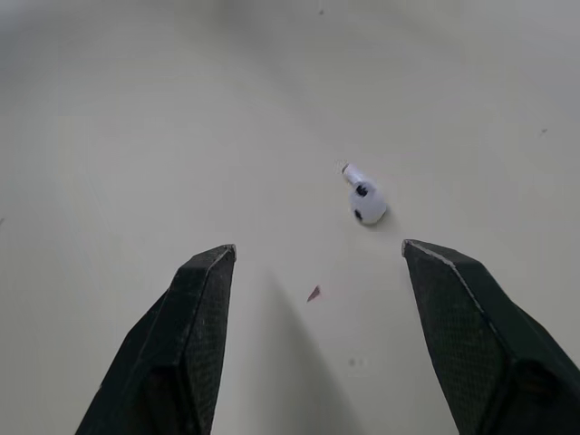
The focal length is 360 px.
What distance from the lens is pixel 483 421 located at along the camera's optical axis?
6.3 cm

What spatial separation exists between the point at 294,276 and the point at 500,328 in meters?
0.09

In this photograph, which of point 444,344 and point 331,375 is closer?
point 444,344

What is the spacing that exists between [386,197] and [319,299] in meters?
0.05

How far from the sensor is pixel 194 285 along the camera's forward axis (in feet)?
0.23

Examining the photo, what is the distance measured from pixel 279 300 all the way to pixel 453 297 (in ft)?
0.24

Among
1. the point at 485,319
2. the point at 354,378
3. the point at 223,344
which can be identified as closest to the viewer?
the point at 485,319

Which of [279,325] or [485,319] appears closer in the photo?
[485,319]

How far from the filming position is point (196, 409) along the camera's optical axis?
0.210 feet

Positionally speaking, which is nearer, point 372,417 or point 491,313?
point 491,313

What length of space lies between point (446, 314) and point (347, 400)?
5.6 centimetres

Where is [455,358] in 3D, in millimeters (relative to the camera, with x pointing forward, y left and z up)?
(72, -34, -29)

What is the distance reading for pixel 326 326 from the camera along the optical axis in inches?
5.07

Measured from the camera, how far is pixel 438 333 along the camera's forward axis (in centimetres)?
8.1

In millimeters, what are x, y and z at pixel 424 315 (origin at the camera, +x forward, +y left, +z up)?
(90, -34, -25)

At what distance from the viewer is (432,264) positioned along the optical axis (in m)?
0.08

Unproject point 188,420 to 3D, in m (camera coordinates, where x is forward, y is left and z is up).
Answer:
(0.063, 0.019, -0.036)

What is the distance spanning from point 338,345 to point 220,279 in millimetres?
61

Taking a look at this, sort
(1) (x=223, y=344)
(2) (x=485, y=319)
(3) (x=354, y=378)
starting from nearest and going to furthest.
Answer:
(2) (x=485, y=319), (1) (x=223, y=344), (3) (x=354, y=378)

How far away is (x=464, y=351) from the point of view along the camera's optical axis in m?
0.07

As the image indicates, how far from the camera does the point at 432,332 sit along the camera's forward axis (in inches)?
3.29

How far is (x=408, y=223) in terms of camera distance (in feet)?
0.47

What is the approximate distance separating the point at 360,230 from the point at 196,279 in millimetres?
87
